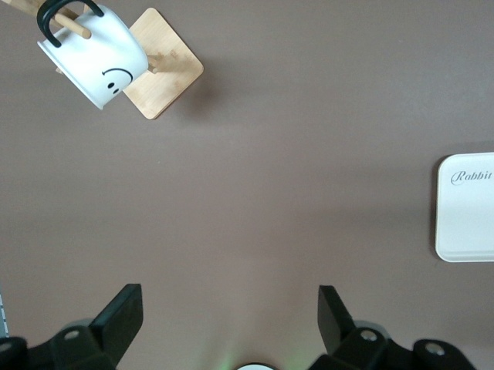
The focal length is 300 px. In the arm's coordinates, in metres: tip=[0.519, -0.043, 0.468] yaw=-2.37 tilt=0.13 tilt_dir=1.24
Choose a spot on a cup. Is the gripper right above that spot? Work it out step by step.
Cup: pixel (102, 65)
Spot straight below the gripper: (269, 185)
Gap right in the picture: about -0.173 m
Gap up in the picture: about 0.177 m
Picture right, in the arm's axes = (cos(yaw), sin(yaw)) = (cos(-2.37), sin(-2.37)) = (-0.717, -0.697)
Picture up, in the arm's axes = (-sin(yaw), cos(yaw)) = (0.697, -0.717)
Move = gap right * picture right + gap up * picture up = -0.173 * (-0.717, -0.697) + 0.177 * (0.697, -0.717) = (0.247, -0.006) m
Goal = tip + move = (0.519, -0.043) + (0.247, -0.006) = (0.766, -0.049) m
Distance to move = sqrt(0.247^2 + (-0.006)^2) = 0.247 m
Lined up (within 0.02 m)? 0.247 >= 0.02, so no
